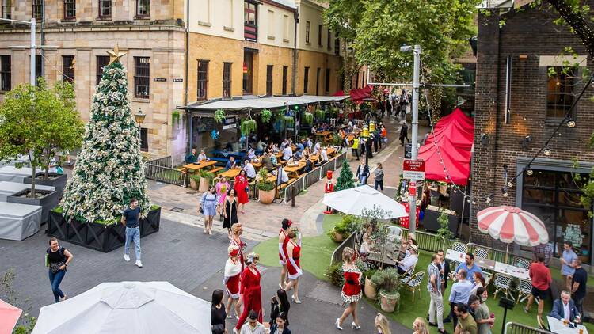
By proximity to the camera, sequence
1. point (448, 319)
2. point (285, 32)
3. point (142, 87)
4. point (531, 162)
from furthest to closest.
point (285, 32) > point (142, 87) > point (531, 162) > point (448, 319)

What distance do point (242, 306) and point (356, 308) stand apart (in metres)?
2.34

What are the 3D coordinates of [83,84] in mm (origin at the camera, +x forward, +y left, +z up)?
(27250, 11776, 4566)

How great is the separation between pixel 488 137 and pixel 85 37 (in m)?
21.6

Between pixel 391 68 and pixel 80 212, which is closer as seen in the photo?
pixel 80 212

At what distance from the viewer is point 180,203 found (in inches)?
766

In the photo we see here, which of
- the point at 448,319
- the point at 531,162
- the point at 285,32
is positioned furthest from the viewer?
the point at 285,32

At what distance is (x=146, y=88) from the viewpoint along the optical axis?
25.7 metres

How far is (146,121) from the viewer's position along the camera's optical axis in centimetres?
2558

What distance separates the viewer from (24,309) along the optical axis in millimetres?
10297

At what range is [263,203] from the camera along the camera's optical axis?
20.2 m

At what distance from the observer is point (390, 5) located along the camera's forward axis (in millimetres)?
28891

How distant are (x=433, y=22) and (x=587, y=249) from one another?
17.9 metres

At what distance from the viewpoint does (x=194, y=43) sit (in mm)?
25828

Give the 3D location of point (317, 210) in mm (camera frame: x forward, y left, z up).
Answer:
(19516, -829, -1737)

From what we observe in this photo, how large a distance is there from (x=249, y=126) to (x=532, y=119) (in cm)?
1371

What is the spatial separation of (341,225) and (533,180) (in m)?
5.92

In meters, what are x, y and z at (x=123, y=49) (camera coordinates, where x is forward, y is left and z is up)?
(25.50, 8.93, 6.07)

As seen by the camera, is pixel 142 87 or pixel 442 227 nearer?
pixel 442 227

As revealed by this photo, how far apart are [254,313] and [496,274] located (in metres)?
7.53

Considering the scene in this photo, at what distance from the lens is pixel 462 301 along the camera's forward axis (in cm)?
962

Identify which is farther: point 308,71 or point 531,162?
point 308,71

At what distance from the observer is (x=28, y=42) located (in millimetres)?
29266
